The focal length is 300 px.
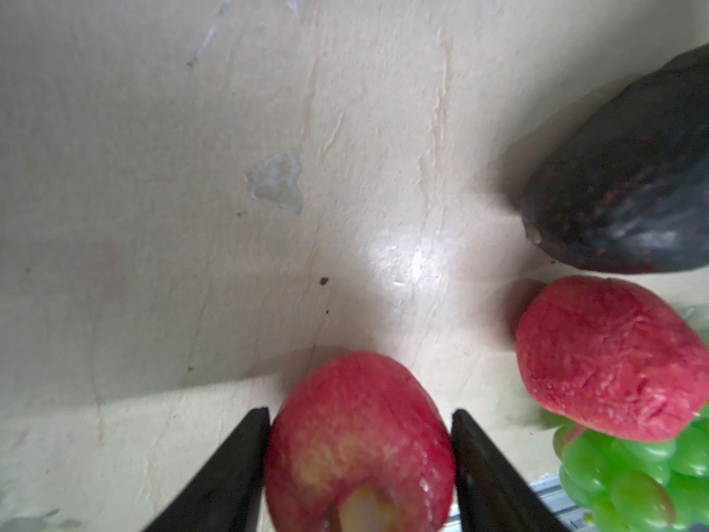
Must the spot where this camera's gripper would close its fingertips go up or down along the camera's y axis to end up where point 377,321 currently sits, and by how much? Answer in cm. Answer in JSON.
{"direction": "up", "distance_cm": 2.8}

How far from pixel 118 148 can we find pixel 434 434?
0.355 ft

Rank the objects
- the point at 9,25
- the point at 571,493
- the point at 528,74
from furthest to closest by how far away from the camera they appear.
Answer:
the point at 571,493
the point at 528,74
the point at 9,25

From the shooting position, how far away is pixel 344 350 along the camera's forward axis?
118 mm

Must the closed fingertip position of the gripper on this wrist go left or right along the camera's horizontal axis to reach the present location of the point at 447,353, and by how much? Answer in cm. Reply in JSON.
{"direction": "right", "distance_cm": 4.1}

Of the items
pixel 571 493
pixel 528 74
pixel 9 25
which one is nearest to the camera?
pixel 9 25

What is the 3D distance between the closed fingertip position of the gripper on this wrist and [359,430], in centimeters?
2.4

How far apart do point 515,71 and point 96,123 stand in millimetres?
119

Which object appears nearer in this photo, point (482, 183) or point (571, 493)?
point (482, 183)

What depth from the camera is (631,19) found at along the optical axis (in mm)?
94

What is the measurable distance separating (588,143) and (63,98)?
0.445 ft

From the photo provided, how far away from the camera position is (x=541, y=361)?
0.346 feet

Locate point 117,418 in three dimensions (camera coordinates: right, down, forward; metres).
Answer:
(-0.083, 0.050, 0.107)

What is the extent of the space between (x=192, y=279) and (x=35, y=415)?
0.222ft

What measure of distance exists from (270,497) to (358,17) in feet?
0.391

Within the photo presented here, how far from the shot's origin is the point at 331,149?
0.089 m

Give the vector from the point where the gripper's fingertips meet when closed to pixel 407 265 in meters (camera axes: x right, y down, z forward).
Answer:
(0.019, -0.048, 0.015)

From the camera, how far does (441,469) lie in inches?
3.05

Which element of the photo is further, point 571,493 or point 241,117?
point 571,493

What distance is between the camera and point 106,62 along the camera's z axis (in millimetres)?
70

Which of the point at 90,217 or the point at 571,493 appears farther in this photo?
the point at 571,493

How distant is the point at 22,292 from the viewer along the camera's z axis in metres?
0.085

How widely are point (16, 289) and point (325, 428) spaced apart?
0.093 metres

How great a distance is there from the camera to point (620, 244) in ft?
0.248

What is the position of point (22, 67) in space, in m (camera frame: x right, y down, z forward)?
(-0.075, -0.042, 0.067)

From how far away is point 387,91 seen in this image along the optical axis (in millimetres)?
86

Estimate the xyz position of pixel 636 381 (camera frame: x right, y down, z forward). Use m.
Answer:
(0.083, 0.032, 0.087)
